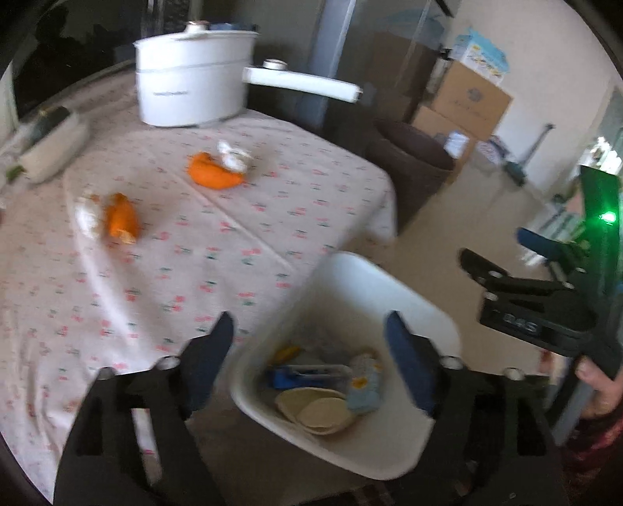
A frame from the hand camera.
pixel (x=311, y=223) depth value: 244 millimetres
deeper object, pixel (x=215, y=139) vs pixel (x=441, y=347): pixel (x=215, y=139)
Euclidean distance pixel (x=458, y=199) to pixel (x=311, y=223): 1068 millimetres
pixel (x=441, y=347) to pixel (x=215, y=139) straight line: 450 millimetres
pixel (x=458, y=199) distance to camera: 995 millimetres
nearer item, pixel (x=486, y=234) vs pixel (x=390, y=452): pixel (x=390, y=452)
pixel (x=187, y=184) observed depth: 247 millimetres
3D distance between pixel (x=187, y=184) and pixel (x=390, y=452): 414 millimetres
